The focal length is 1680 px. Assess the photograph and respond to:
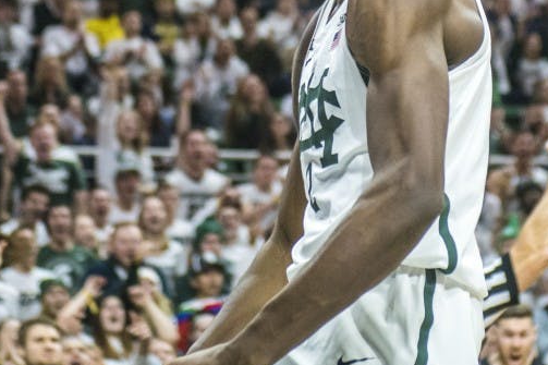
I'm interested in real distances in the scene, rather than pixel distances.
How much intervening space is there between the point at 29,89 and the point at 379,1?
1075 centimetres

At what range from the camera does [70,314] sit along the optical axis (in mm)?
9474

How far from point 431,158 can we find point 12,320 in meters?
6.13

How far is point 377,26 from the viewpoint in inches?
130

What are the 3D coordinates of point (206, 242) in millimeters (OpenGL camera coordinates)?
(-454, -402, -11333)

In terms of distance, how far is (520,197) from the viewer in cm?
1328

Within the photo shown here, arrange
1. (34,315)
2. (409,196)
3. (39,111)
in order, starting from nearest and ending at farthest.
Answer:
(409,196), (34,315), (39,111)

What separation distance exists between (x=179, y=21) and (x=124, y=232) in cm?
480

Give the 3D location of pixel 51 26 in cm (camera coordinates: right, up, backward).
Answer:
(-190, 133, -1432)

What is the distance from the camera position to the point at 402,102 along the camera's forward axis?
10.5 ft

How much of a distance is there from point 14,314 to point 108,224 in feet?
5.58

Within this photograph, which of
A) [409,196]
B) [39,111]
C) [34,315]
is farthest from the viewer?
[39,111]

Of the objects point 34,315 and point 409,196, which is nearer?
point 409,196

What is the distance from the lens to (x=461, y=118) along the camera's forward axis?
347 centimetres

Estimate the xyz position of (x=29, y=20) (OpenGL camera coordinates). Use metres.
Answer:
(-2.10, 1.40, -14.46)

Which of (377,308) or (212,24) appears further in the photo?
(212,24)

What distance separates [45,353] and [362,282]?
549 cm

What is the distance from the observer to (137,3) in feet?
49.6

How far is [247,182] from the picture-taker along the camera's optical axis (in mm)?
13778

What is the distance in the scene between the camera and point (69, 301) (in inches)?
382

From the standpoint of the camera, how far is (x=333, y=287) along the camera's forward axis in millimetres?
3169

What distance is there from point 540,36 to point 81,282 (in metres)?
7.14

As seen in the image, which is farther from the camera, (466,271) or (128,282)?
(128,282)
